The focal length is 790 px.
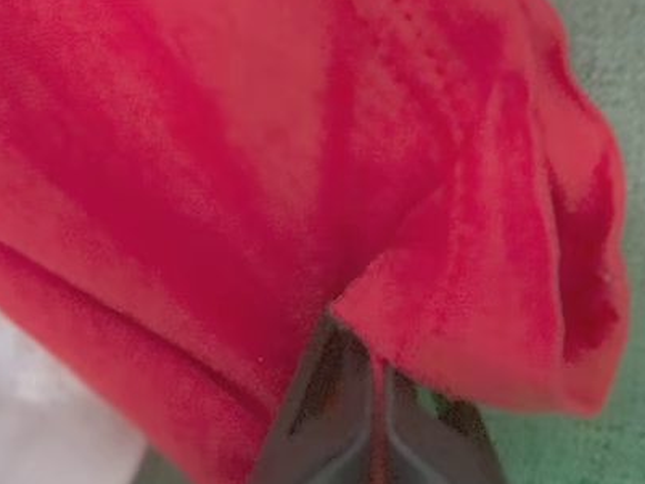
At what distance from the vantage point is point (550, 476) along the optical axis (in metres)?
0.10

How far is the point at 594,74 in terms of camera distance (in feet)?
0.31

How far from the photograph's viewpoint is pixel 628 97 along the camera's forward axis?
0.303 ft

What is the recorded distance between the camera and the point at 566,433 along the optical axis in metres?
0.10

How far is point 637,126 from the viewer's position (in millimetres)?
92
